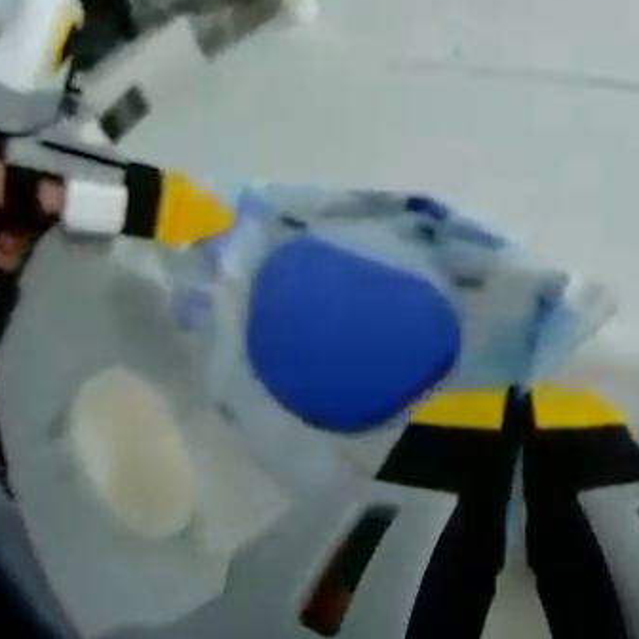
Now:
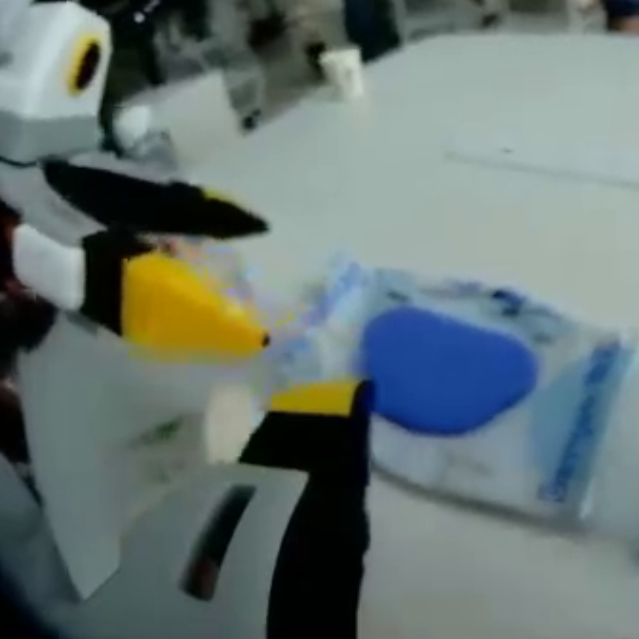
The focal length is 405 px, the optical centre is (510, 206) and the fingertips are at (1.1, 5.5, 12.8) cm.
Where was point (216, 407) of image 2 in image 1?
[89, 399]
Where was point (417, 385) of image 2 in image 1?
[313, 358]
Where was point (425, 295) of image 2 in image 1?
[326, 218]
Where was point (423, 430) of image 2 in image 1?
[318, 424]
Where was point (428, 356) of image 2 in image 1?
[325, 313]
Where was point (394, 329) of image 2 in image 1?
[289, 275]
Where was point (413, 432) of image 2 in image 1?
[307, 425]
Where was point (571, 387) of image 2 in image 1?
[507, 363]
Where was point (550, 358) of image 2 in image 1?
[477, 314]
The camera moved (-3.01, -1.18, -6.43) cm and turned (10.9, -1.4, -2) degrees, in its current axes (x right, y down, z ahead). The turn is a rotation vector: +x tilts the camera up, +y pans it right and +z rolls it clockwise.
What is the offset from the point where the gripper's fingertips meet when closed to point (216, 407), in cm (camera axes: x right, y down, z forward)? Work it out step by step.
Same point in image 1: (89, 399)
Lens distortion: too large to triangulate
Depth ≈ 13.3 cm
Right of the camera ≈ -13.7 cm
Down from the camera ≈ 9.3 cm
From the fingertips = (right, down, depth) − fingertips = (-13.7, 9.3, 13.3) − (1.1, 5.5, 12.8) = (-14.8, 3.8, 0.5) cm
Between the fingers? no
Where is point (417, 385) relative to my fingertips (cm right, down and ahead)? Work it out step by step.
Same point in image 1: (313, 358)
Lens distortion: too large to triangulate
Depth ≈ 19.4 cm
Right of the camera ≈ -4.9 cm
Down from the camera ≈ 9.4 cm
From the fingertips = (right, down, depth) − fingertips = (-4.9, 9.4, 19.4) − (1.1, 5.5, 12.8) = (-6.0, 3.9, 6.6) cm
Between the fingers? no
